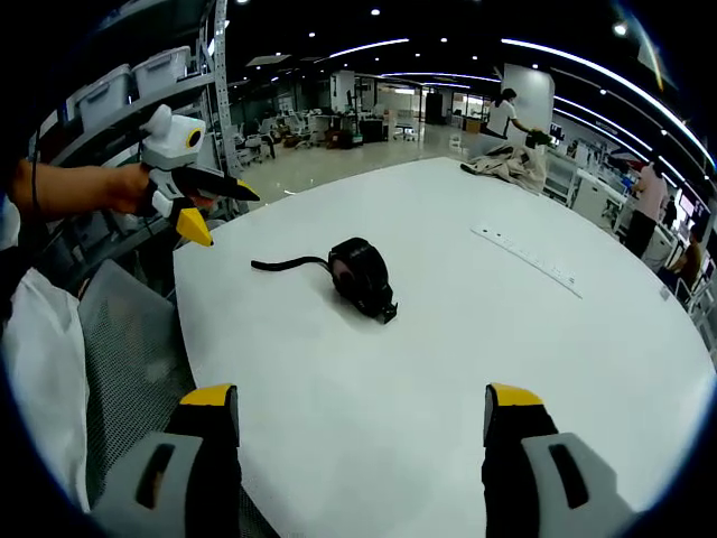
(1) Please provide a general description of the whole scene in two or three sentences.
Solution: A white table with a black tape measure and a white ruler-like strip stands in a large, open indoor workspace. An arm with a white, black and yellow gripper extends from the left, near shelves holding plastic bins. Several people and office furnishings are visible in the background beneath a dark ceiling with bright strip lights.
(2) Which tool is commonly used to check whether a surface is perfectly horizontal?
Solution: A spirit level
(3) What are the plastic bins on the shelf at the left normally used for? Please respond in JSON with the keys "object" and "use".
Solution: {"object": "plastic bins", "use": "storing and organising items"}
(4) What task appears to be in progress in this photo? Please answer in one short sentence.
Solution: Grippers appear to be getting ready to handle a tape measure on a white table.
(5) Give the 3D distance separating the spot at <207, 406> and the tape measure at <361, 276>.
Solution: 22.2 centimeters
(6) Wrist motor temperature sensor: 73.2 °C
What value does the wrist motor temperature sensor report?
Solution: 73.2 °C
